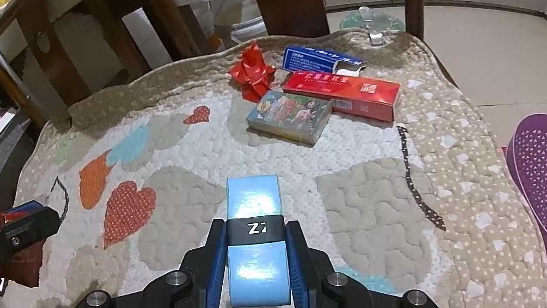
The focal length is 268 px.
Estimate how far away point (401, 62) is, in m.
0.32
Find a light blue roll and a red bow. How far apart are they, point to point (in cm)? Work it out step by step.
Light blue roll: pixel (256, 236), depth ≈ 10.7 cm
Red bow: pixel (251, 71), depth ≈ 37.1 cm
Gap in the image plane ≈ 15.6 cm
Depth gap = 37.1 − 10.7 = 26.4 cm
Total distance = √(gap in the image plane² + depth gap²) = √(15.6² + 26.4²) = 30.7 cm
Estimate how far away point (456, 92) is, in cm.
23.9
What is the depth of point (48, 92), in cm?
50.0
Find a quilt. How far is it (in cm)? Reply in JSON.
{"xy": [345, 163], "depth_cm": 24.8}
